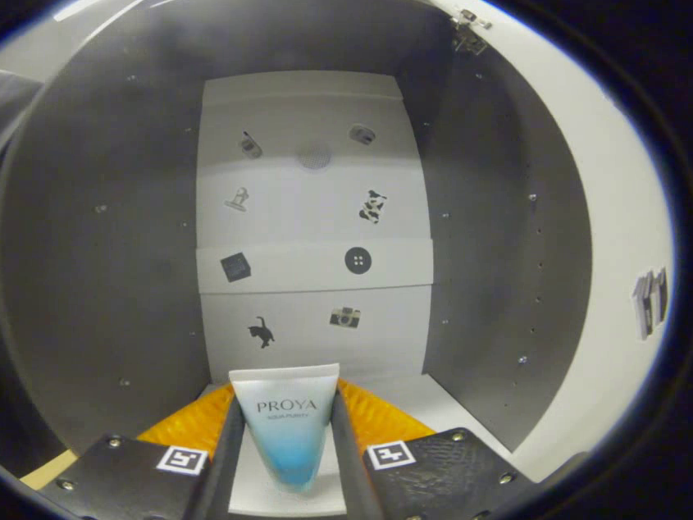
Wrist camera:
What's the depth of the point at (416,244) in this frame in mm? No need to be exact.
392
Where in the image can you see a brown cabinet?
Not in the image
